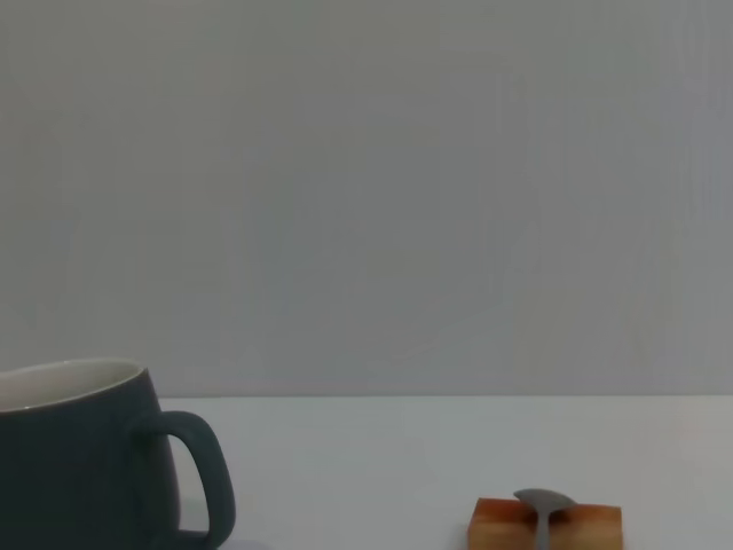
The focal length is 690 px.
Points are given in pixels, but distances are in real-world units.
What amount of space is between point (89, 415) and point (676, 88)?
40.1cm

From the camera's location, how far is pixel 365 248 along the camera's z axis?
0.512 metres

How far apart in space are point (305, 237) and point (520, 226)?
0.516ft

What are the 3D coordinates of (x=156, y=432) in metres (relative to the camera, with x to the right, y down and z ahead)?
(-0.089, 0.064, 0.286)

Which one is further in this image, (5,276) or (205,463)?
(5,276)

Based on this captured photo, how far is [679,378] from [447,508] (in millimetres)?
239

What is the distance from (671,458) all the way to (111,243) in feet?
1.391

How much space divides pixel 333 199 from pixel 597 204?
186 millimetres

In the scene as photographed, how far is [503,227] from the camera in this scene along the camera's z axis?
496 millimetres

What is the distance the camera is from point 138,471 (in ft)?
0.940

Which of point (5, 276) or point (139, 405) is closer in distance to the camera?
point (139, 405)

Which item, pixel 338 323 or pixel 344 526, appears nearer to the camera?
pixel 344 526

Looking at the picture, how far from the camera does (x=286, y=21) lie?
18.85 inches

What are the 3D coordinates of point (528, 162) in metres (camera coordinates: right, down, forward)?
(0.107, -0.079, 0.482)

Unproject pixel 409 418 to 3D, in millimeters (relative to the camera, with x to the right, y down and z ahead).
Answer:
(24, 99, 482)

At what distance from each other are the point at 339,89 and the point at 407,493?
0.901 feet

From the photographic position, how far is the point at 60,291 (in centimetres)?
57.1

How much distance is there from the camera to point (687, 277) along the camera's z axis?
1.602 feet

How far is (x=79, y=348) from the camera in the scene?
22.79 inches

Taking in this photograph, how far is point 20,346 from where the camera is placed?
592mm

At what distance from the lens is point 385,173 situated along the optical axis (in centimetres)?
49.6
